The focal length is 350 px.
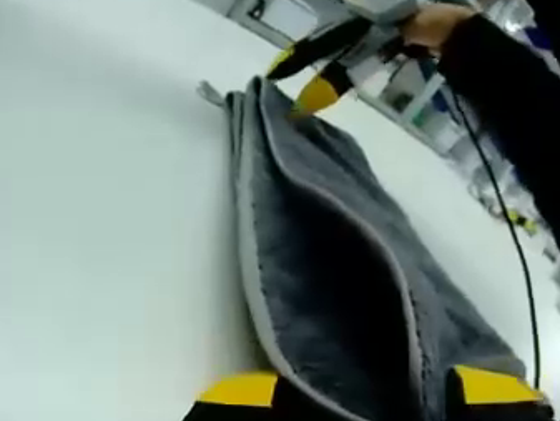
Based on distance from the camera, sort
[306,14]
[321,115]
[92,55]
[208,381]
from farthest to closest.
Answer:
[306,14] → [321,115] → [92,55] → [208,381]

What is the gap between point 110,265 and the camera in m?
0.133

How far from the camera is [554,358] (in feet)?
1.037

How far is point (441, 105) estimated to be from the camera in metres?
3.309

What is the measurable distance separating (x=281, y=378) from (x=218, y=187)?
0.149m

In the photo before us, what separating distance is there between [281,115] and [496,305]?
12.73 inches

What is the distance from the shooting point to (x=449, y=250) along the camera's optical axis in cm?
41.2

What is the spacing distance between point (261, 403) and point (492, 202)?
1.209m

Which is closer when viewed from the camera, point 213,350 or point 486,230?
point 213,350

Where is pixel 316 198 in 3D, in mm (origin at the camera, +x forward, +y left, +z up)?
(193, -20, 6)

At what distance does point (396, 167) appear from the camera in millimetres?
620

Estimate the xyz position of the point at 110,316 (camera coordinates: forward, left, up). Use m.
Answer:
(0.115, 0.064, -0.037)

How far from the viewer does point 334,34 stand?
36.1 centimetres

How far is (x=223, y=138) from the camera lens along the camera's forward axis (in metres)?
0.289

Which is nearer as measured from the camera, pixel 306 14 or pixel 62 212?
pixel 62 212

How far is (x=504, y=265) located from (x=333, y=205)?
531 mm

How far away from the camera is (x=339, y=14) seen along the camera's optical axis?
8.312 ft

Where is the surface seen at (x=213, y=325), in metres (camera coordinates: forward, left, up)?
(0.140, 0.029, -0.047)

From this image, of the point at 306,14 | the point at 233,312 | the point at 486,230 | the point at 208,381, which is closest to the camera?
the point at 208,381

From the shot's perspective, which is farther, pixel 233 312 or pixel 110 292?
pixel 233 312

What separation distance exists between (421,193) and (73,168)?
53.8 centimetres

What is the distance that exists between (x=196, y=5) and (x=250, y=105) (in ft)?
2.506

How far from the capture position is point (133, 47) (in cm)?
33.6
